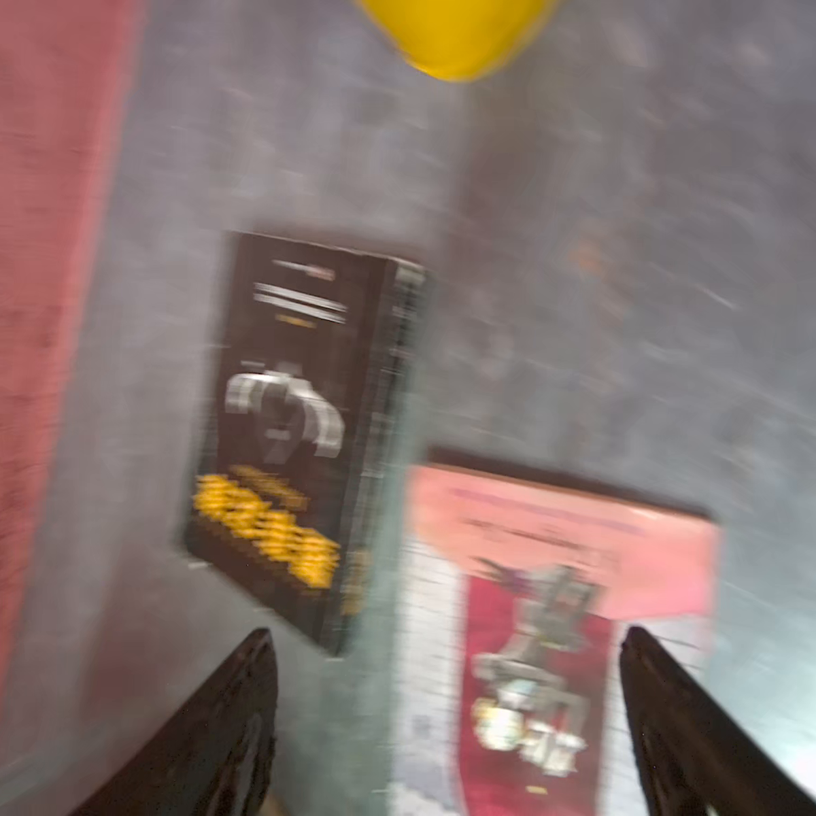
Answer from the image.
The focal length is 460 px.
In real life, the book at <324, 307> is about 8.2 inches long.
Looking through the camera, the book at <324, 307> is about 10.3 inches away.
